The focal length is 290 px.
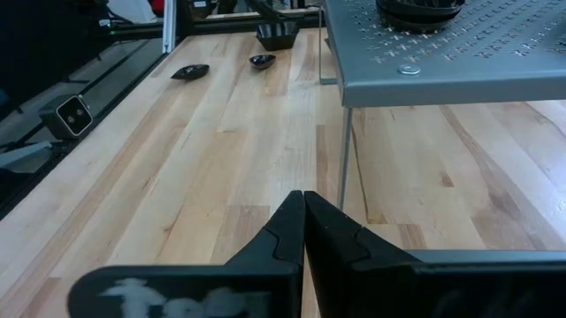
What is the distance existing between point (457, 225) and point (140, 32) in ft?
2.664

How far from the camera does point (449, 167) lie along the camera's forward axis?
295 mm

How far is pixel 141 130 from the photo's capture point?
0.400 meters

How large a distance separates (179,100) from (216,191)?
228 millimetres

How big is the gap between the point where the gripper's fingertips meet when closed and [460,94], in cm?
8.1

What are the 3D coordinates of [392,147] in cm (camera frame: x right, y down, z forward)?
(12.7, -1.2, 32.6)

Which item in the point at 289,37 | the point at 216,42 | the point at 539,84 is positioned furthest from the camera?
the point at 216,42

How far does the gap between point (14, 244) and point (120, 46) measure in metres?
0.591

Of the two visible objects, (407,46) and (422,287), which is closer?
(422,287)

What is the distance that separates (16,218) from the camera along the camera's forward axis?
291 mm

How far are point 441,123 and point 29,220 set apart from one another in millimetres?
471

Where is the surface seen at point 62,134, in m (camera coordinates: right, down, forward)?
(-0.284, -0.031, 0.369)

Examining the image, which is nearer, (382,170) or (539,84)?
(539,84)

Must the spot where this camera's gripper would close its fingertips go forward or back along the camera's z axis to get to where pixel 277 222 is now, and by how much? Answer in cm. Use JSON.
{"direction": "back", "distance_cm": 3.1}

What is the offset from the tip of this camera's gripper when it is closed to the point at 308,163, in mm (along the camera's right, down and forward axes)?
(20, -12, 209)

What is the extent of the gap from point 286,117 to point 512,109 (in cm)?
28.9

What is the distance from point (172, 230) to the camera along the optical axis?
0.264 meters

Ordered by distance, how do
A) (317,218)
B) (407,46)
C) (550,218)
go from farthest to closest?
(550,218), (407,46), (317,218)

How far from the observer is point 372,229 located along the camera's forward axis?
0.247 meters

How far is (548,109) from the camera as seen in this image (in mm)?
353

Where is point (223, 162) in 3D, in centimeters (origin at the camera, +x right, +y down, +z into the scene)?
(-6.7, 0.4, 33.3)

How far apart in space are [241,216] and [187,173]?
0.310 ft

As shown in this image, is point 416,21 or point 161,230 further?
point 161,230

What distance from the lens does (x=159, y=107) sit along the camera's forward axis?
0.448 m

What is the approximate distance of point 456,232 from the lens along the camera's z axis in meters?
0.237

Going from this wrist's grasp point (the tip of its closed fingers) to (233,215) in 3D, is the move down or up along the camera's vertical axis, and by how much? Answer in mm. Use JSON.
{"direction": "down", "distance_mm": 35}

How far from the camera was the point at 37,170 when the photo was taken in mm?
348
